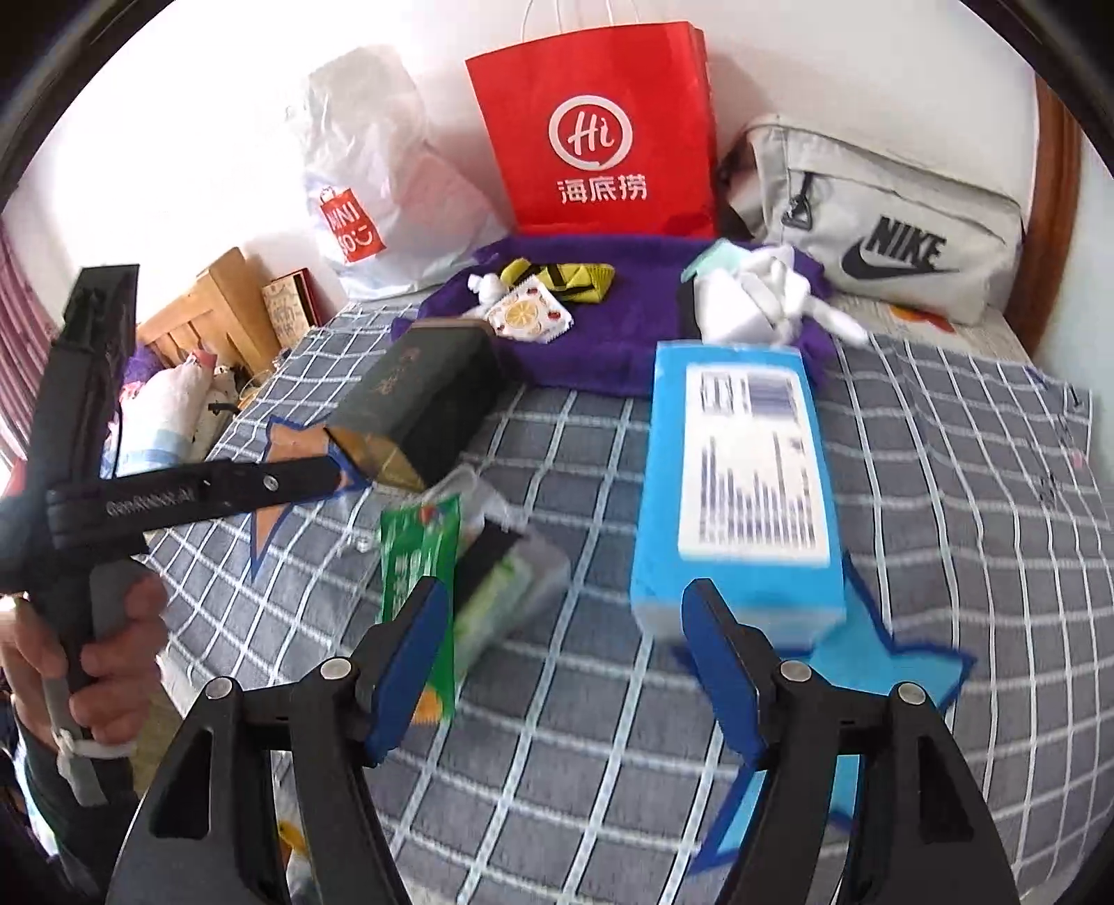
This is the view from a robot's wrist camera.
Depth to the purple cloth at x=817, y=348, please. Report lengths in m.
0.230m

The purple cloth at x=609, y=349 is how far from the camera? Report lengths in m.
0.280m

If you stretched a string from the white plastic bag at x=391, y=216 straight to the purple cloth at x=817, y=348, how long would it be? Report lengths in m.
0.423m

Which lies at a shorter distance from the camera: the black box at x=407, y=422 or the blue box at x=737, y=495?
the blue box

